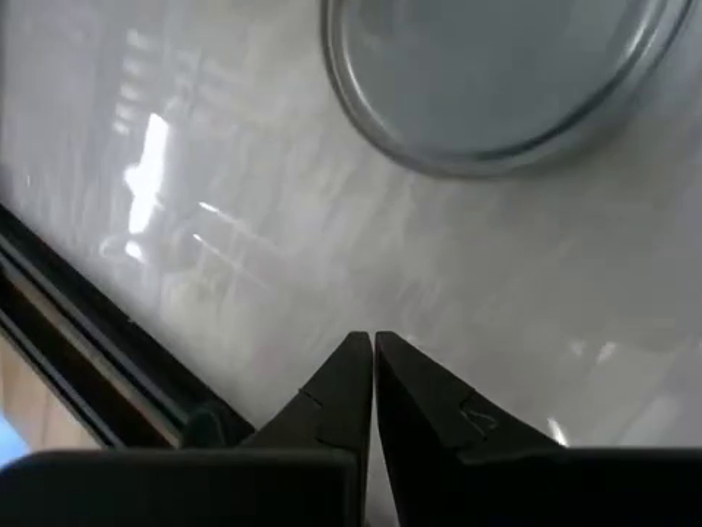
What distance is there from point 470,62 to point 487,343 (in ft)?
0.289

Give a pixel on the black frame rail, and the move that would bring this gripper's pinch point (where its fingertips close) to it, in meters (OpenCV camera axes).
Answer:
[47, 293], offset (-0.191, -0.002, 0.170)

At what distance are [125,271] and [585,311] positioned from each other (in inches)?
8.79

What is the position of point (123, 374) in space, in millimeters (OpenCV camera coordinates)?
(-122, 59, 247)

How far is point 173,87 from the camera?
0.688ft

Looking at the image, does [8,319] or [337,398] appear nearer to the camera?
[337,398]

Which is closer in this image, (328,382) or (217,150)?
(328,382)

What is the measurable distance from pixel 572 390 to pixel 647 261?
0.143 feet

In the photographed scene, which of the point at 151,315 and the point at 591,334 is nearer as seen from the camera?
the point at 591,334

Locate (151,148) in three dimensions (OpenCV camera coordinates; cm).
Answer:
(-9.7, -5.6, 22.5)

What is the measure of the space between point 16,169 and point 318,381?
1.027ft

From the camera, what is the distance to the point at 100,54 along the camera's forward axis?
0.232 m

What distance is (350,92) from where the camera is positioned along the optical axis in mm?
166

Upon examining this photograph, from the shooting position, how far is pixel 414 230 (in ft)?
0.534

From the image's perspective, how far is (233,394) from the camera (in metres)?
0.226

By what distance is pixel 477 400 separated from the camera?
72 millimetres

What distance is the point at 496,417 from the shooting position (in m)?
0.067

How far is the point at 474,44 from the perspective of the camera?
0.468 ft
